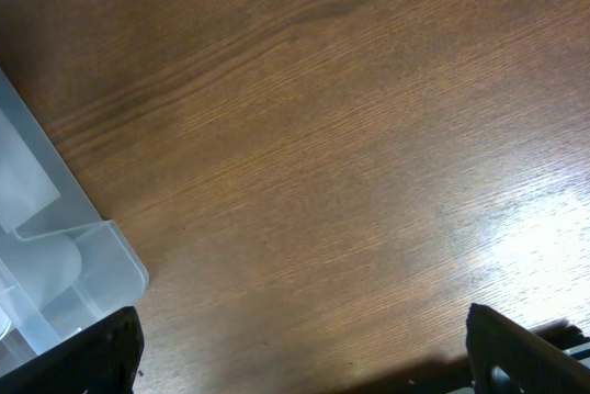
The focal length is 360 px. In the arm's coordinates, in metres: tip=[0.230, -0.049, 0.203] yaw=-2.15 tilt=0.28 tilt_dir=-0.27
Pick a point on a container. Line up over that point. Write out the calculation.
Container: pixel (52, 258)
Spot straight below the gripper: (319, 197)
Error right in the picture: about -0.209 m
Error up in the picture: about -0.044 m
Picture right, in the arm's axes = (cos(yaw), sin(yaw)) = (cos(-2.15), sin(-2.15)) = (-0.547, -0.837)
Picture up, in the arm's axes = (-sin(yaw), cos(yaw)) = (0.837, -0.547)
Move = error right * picture right + error up * picture up = -0.209 * (-0.547, -0.837) + (-0.044) * (0.837, -0.547) = (0.077, 0.199) m
Target = tip + move = (0.230, -0.049) + (0.077, 0.199) = (0.307, 0.150) m
Length of the move = sqrt(0.077^2 + 0.199^2) = 0.213 m
Already lined up (within 0.02 m)? 0.213 >= 0.02, so no
